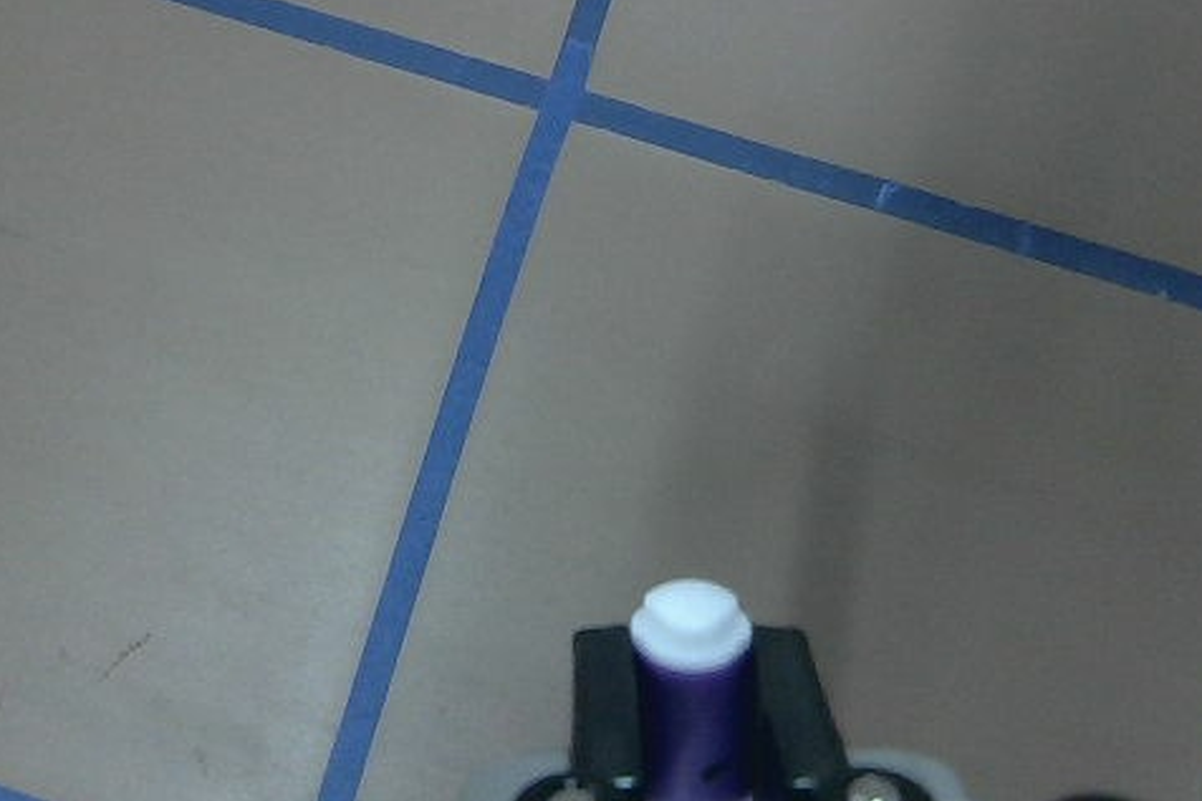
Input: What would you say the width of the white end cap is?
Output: I'd estimate 1.5cm.
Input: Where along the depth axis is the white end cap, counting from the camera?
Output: 14.5cm, roughly.
